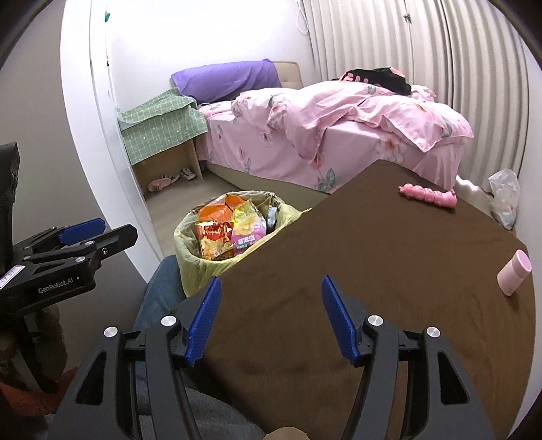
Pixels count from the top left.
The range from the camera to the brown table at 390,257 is 26.4 centimeters.
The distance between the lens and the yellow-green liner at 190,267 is 31.6 centimeters.
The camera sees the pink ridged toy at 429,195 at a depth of 34.6 centimeters.
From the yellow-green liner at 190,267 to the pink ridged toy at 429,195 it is 48.2 centimeters.
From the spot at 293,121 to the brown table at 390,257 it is 58.0 centimeters.
